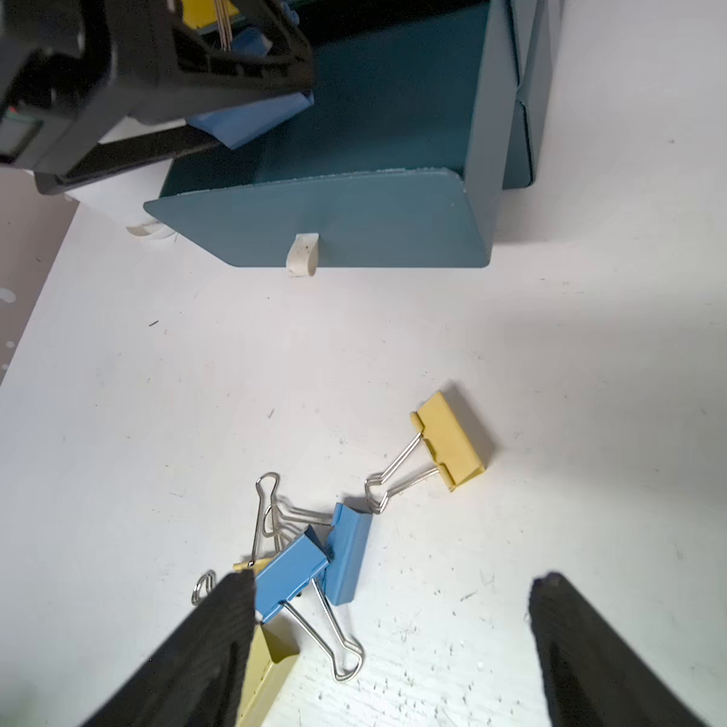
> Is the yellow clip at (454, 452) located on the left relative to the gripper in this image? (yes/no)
no
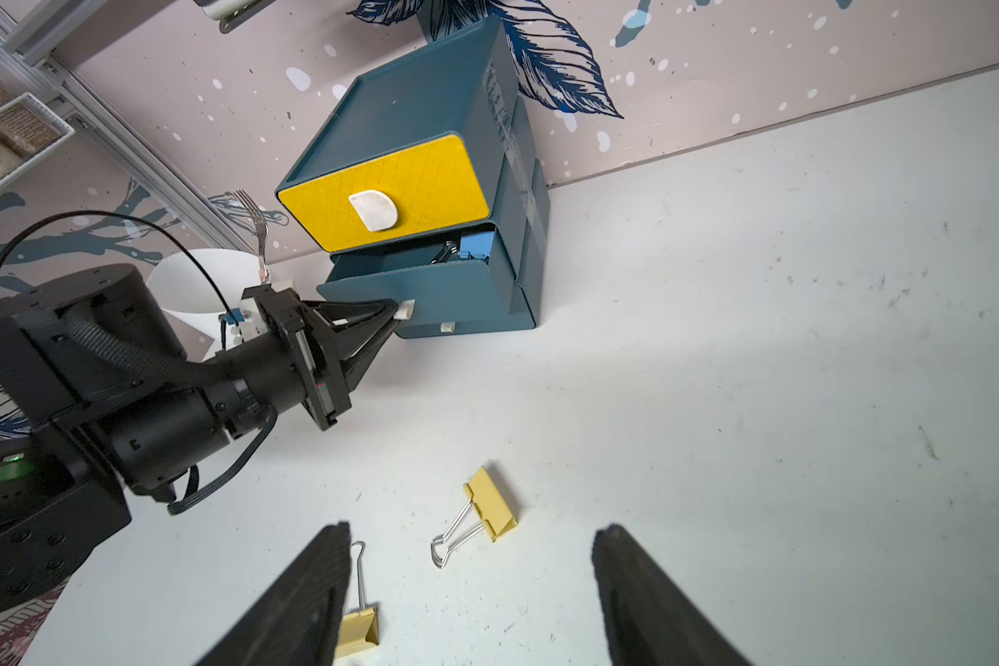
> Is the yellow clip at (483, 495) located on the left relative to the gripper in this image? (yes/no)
no
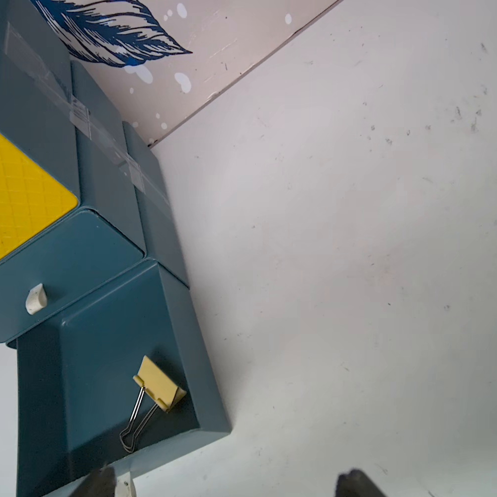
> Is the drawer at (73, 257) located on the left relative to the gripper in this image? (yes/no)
yes
